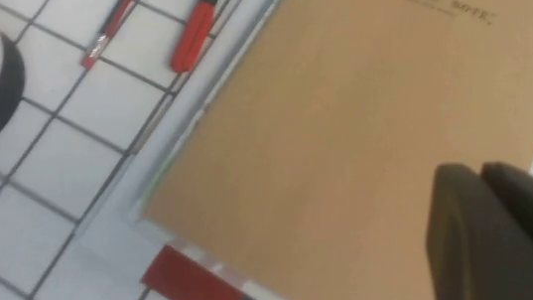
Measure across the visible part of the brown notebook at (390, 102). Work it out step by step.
Actual size ≈ 12.6 cm
Edges: (264, 27), (486, 160)
Size in the image = √((486 - 264)² + (160 - 27)²) = 259 px
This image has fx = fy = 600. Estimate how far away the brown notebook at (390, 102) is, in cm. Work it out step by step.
Depth = focal length · actual size / size in the image = 600 · 12.6 / 259 = 29.2 cm
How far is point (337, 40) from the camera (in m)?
0.306
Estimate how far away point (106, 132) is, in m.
0.323
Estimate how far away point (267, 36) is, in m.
0.314
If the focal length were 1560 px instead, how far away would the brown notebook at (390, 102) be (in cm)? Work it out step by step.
Depth = focal length · actual size / size in the image = 1560 · 12.6 / 259 = 75.9 cm
